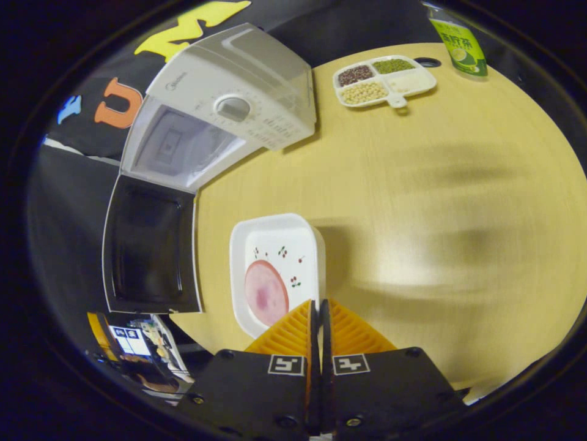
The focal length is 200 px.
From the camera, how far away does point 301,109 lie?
0.780ft

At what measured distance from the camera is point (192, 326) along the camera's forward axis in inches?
18.20

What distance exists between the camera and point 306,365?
2.34 inches

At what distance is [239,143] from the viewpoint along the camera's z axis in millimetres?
306

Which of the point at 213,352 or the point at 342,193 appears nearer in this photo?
the point at 342,193

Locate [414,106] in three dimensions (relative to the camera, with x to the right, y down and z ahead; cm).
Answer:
(15.4, -17.5, 18.2)

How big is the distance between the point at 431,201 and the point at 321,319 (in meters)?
0.163

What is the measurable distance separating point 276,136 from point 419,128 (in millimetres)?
193

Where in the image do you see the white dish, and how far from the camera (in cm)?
(280, 245), 20.5 cm

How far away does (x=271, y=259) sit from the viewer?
0.694ft

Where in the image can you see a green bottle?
[458,43]

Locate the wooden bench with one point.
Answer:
(470, 202)

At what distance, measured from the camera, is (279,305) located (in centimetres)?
19.2

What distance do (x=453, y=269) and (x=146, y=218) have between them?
594mm

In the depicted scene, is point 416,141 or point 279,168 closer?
point 416,141

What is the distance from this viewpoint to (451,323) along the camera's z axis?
0.119 metres

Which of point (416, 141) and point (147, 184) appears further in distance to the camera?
point (147, 184)

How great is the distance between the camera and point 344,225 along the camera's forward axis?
0.221 metres

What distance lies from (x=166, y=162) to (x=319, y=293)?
0.525 metres

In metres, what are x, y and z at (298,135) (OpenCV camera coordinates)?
(0.005, -0.139, 0.258)
